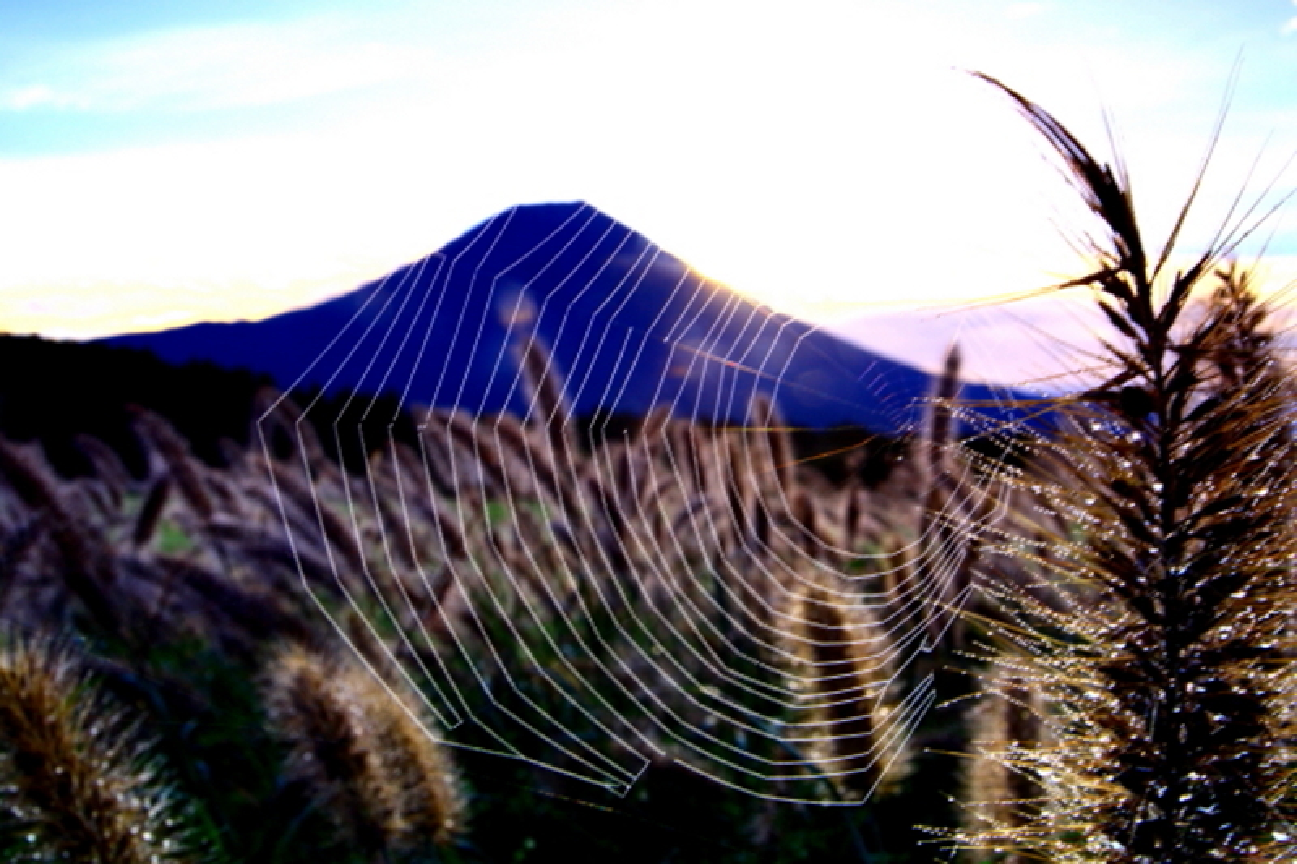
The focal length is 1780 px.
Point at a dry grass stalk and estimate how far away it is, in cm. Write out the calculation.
Position in the image: (843, 689)
Opposite edges: (813, 576), (871, 791)
Span in pixels = √((871 − 813)² + (791 − 576)²) = 223 px
Actual span ≈ 11.4 cm
Depth = focal length × actual span ÷ span in pixels = 1780 × 11.4 ÷ 223 = 91.0 cm
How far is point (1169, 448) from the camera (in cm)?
54.3
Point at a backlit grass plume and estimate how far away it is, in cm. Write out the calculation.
Position in the image: (362, 754)
Opposite edges: (276, 657), (441, 843)
Span in pixels = √((441 − 276)² + (843 − 657)²) = 249 px
Actual span ≈ 13.7 cm
Depth = focal length × actual span ÷ span in pixels = 1780 × 13.7 ÷ 249 = 97.9 cm
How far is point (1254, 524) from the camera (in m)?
0.555
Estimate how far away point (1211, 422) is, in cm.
54.5
